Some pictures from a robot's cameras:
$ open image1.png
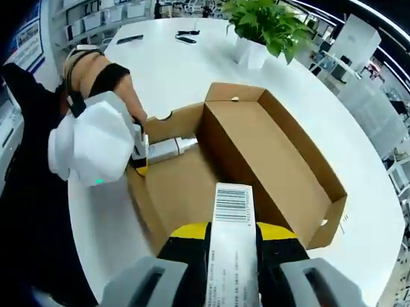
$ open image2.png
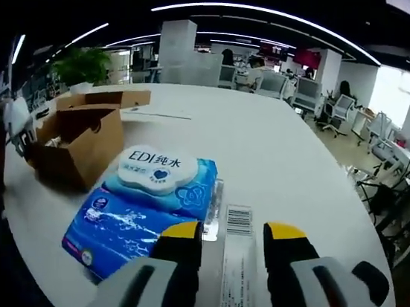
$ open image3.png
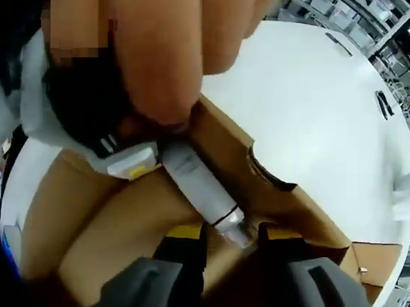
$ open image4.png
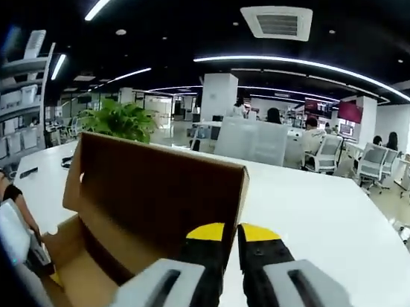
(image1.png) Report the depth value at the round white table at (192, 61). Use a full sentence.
Relative to the camera, the round white table at (192, 61) sits at a depth of 532 mm.
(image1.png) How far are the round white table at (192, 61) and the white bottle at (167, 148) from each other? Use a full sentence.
The round white table at (192, 61) and the white bottle at (167, 148) sit about 426 mm from each other.
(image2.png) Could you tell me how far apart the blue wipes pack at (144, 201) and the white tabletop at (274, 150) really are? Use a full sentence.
From the blue wipes pack at (144, 201) to the white tabletop at (274, 150) it is 323 mm.
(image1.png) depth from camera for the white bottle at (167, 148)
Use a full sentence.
The white bottle at (167, 148) has a depth from the camera of 284 mm.
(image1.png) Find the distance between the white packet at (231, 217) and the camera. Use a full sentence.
The depth of the white packet at (231, 217) is 101 mm.
